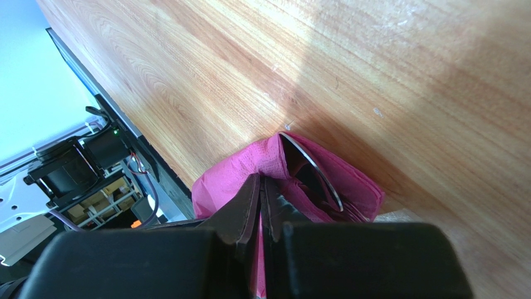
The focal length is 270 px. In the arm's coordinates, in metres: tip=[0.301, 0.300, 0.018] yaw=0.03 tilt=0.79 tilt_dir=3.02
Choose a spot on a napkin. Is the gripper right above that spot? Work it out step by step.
Napkin: at (274, 158)
Going straight down, the gripper lands at: (269, 172)
Offset right in the picture ≈ 0.011 m
Offset up in the picture ≈ 0.026 m
Picture right, in the arm's axes = (cos(yaw), sin(yaw)) = (cos(0.03), sin(0.03)) = (1.000, 0.030)
Picture up, in the arm's axes = (-sin(yaw), cos(yaw)) = (-0.030, 1.000)
Move = offset right * picture right + offset up * picture up = 0.011 * (1.000, 0.030) + 0.026 * (-0.030, 1.000) = (0.010, 0.026) m
Target = tip + move = (0.301, 0.300) + (0.010, 0.026) = (0.311, 0.326) m
Length of the move = sqrt(0.010^2 + 0.026^2) = 0.028 m
Lined up (within 0.02 m)? 0.028 >= 0.02, so no
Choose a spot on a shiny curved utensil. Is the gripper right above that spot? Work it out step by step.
Shiny curved utensil: at (312, 169)
Going straight down, the gripper lands at: (269, 172)
Offset right in the picture ≈ 0.029 m
Offset up in the picture ≈ 0.029 m
Picture right, in the arm's axes = (cos(yaw), sin(yaw)) = (cos(0.03), sin(0.03)) = (1.000, 0.030)
Picture up, in the arm's axes = (-sin(yaw), cos(yaw)) = (-0.030, 1.000)
Move = offset right * picture right + offset up * picture up = 0.029 * (1.000, 0.030) + 0.029 * (-0.030, 1.000) = (0.028, 0.030) m
Target = tip + move = (0.301, 0.300) + (0.028, 0.030) = (0.329, 0.330) m
Length of the move = sqrt(0.028^2 + 0.030^2) = 0.041 m
Lined up (within 0.02 m)? 0.041 >= 0.02, so no
